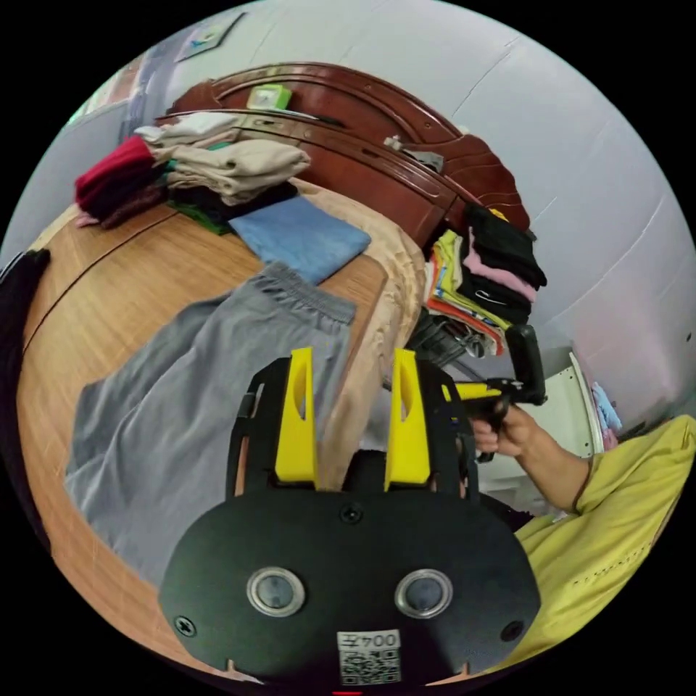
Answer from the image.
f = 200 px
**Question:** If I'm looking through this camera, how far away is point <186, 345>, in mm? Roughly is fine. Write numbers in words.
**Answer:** three hundred forty-nine millimetres

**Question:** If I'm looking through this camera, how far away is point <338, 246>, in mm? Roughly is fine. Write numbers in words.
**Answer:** seven hundred thirty-one millimetres

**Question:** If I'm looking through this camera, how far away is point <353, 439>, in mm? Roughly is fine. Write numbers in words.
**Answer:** four hundred fifty-four millimetres

